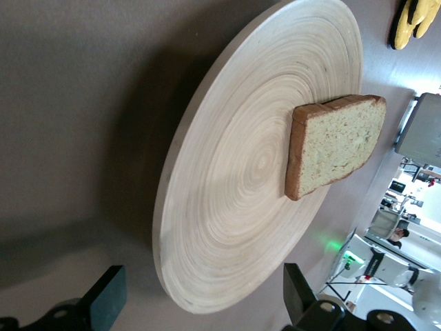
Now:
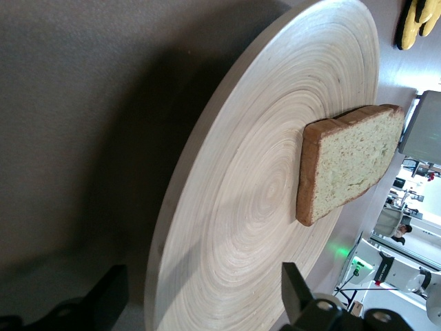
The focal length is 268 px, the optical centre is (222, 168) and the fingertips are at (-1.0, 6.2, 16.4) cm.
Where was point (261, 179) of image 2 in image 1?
[253, 150]
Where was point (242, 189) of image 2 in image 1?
[235, 157]
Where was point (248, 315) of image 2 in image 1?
[237, 272]
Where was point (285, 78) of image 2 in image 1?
[275, 61]
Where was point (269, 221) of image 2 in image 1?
[260, 191]
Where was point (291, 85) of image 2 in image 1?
[281, 68]
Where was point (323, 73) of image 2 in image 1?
[310, 61]
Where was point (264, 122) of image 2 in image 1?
[257, 98]
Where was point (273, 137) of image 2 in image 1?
[265, 113]
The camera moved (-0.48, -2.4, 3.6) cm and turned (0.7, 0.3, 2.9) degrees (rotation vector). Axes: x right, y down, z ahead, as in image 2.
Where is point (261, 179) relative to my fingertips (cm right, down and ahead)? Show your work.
In image 1: (253, 150)
Lens distortion: small
With the camera's turn undone = (253, 150) rotated by (-0.7, -0.3, -2.9) degrees = (251, 152)
Disparity in y = 152 − 179 = -27 px
Pixels from centre = 152 − 168 = -16 px
Depth = (focal length × move down − pixels from centre × move ahead) ÷ disparity = (268 × (-2.4) − (-16) × 3.6) ÷ (-27) = (-643.2 − (-57.6)) ÷ (-27) = -585.6 ÷ (-27) = 21.7 cm
Right of the camera = (x − centre x) × depth ÷ focal length = (261 − 222) × 21.7 ÷ 268 = 3.2 cm
Down from the camera = (y − centre y) × depth ÷ focal length = (179 − 168) × 21.7 ÷ 268 = 0.9 cm
From the fingertips = (right, down, depth) − fingertips = (3.2, 0.9, 21.7) − (-1.0, 6.2, 16.4) = (4.2, -5.3, 5.3) cm
Between the fingers? no
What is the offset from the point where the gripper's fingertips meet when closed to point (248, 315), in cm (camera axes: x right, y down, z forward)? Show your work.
In image 1: (237, 272)
Lens distortion: small
With the camera's turn undone = (237, 272) rotated by (-0.7, -0.3, -2.9) degrees = (241, 275)
Disparity in y = 275 − 315 = -40 px
Pixels from centre = 275 − 168 = 107 px
Depth = (focal length × move down − pixels from centre × move ahead) ÷ disparity = (268 × (-2.4) − 107 × 3.6) ÷ (-40) = (-643.2 − 385.2) ÷ (-40) = -1028.4 ÷ (-40) = 25.7 cm
Right of the camera = (x − centre x) × depth ÷ focal length = (248 − 222) × 25.7 ÷ 268 = 2.5 cm
Down from the camera = (y − centre y) × depth ÷ focal length = (315 − 168) × 25.7 ÷ 268 = 14.1 cm
From the fingertips = (right, down, depth) − fingertips = (2.5, 14.1, 25.7) − (-1.0, 6.2, 16.4) = (3.5, 7.9, 9.3) cm
Between the fingers? no
